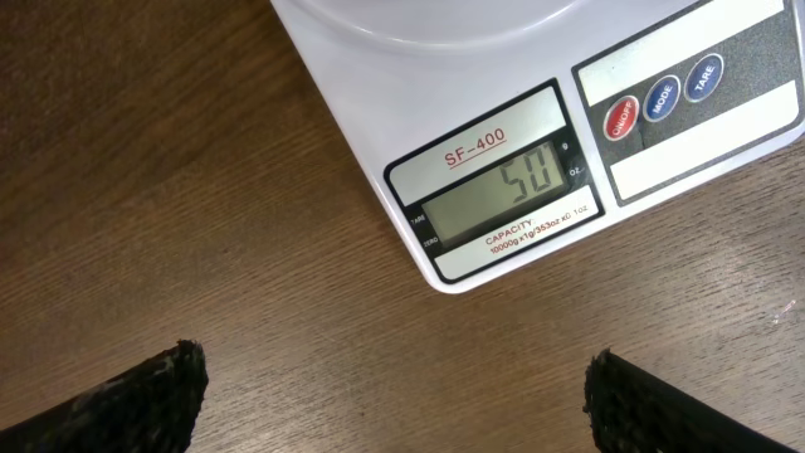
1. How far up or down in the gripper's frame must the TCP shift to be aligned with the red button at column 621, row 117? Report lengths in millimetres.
You'd move 44 mm up.
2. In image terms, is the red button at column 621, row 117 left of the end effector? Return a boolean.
False
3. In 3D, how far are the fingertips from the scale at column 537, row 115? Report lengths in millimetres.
About 99 mm straight-line.
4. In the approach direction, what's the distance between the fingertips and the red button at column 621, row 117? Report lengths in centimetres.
It's 7.5 cm.
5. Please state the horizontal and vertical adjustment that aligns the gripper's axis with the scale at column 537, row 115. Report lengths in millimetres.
The gripper should go 48 mm right and 45 mm up.
